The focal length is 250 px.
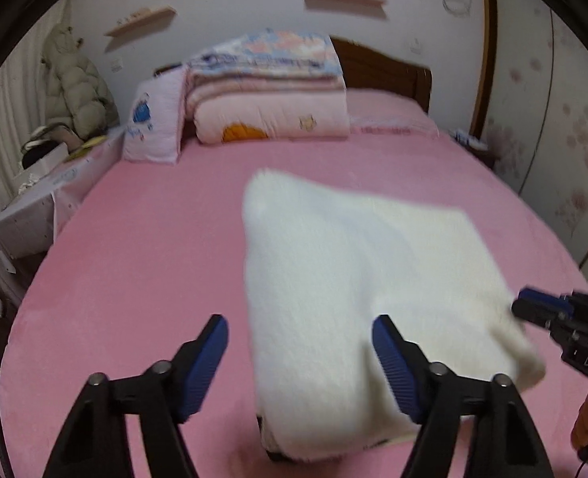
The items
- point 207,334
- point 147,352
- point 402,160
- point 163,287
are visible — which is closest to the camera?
point 207,334

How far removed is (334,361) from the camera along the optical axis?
0.450 feet

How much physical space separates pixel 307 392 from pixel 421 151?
1.105 m

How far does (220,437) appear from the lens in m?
0.210

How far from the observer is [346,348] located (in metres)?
0.143

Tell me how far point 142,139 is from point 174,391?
1.108 meters

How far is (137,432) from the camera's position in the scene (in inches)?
7.56

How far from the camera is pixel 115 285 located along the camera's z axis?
382mm

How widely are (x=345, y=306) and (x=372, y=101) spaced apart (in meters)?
1.383

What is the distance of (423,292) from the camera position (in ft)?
0.652

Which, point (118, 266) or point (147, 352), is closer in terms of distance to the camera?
point (147, 352)

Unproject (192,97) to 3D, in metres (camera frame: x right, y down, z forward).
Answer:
(-0.414, -0.587, 0.829)

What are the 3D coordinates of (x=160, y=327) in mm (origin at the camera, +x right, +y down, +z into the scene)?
(-209, 134, 325)

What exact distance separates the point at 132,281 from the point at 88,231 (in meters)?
0.318

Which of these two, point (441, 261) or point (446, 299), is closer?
point (446, 299)

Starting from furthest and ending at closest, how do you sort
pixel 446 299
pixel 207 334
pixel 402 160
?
pixel 402 160
pixel 446 299
pixel 207 334

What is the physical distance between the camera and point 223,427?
0.220 meters

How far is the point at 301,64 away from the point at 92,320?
103.0 cm

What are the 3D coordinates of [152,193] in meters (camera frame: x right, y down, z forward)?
(-0.431, -0.146, 0.655)

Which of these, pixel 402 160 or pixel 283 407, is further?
pixel 402 160

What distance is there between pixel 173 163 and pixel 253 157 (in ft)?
1.036

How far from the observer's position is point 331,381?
128 millimetres

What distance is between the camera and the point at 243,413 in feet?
0.777
